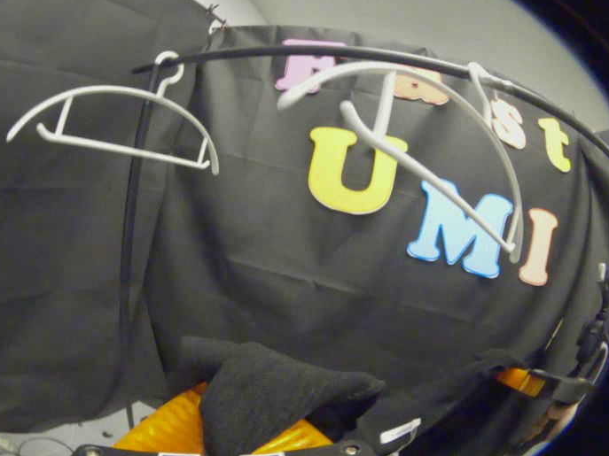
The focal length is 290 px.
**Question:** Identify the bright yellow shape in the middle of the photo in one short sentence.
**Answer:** It is a cut-out letter U.

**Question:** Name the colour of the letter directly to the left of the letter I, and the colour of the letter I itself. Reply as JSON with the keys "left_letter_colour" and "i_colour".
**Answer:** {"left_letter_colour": "blue", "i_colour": "orange"}

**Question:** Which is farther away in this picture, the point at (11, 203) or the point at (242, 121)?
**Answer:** the point at (242, 121)

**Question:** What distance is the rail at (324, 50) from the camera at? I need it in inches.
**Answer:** approx. 11.3 inches

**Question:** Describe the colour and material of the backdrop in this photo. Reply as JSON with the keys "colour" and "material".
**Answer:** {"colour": "black", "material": "fabric"}

